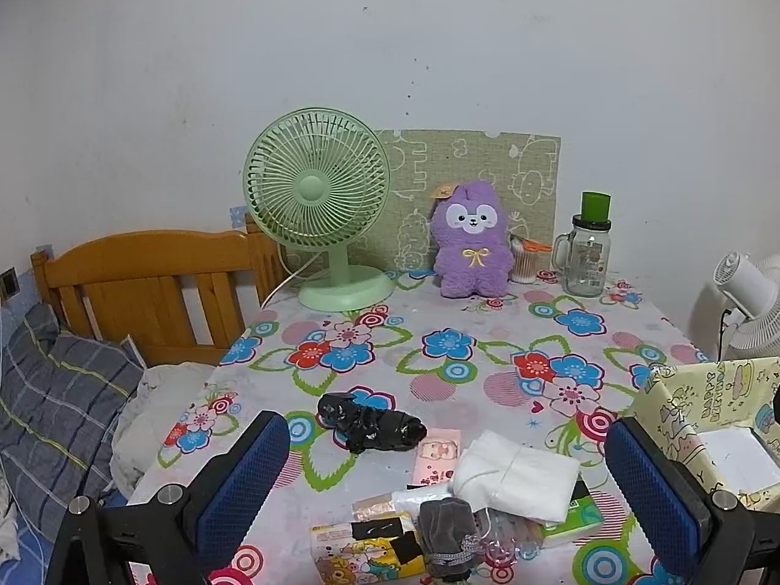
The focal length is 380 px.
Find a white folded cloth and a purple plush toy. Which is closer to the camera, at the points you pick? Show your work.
White folded cloth: pixel (518, 476), depth ~ 25.4 cm
Purple plush toy: pixel (473, 244), depth ~ 63.7 cm
Depths: 25.4 < 63.7
Closer to the camera: white folded cloth
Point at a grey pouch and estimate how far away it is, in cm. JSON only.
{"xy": [450, 537], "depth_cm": 21.3}
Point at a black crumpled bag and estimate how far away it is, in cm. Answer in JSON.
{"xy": [372, 423], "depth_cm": 33.9}
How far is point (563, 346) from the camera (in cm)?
51.0
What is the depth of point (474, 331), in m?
0.552
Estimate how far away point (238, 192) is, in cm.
67.8
